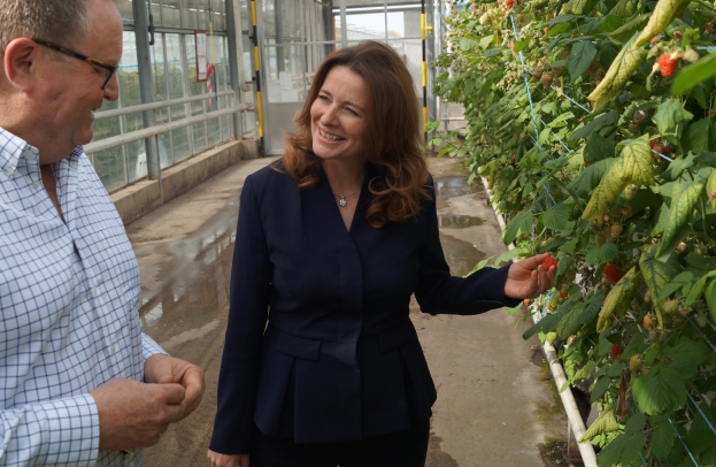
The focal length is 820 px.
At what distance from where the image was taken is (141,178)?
9.66 meters

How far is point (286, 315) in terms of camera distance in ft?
6.64

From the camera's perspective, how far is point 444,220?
8343 mm

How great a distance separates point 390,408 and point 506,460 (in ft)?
5.96

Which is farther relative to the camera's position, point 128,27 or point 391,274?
point 128,27

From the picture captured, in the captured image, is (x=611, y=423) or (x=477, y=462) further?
(x=477, y=462)

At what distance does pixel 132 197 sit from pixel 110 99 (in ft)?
24.1

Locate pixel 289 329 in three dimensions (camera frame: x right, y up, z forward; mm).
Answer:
(-169, -234, 2010)

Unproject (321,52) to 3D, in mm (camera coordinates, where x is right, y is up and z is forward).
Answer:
(-645, 3166, 14366)

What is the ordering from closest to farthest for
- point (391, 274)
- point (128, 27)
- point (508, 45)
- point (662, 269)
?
point (662, 269) → point (391, 274) → point (508, 45) → point (128, 27)

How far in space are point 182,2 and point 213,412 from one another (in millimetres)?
8471

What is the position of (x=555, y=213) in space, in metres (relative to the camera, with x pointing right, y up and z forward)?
(0.52, 0.05, 2.20)

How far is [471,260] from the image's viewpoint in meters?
6.78

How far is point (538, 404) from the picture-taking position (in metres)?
4.14

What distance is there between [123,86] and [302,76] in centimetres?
548

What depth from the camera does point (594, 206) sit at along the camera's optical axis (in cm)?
159

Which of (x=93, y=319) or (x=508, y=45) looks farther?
(x=508, y=45)

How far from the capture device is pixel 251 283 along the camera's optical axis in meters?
2.02

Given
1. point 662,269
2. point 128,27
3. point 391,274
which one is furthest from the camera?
point 128,27

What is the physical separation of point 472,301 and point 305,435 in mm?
569

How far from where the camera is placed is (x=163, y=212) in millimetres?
9348

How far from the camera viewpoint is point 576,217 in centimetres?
225

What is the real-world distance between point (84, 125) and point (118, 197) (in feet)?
23.8
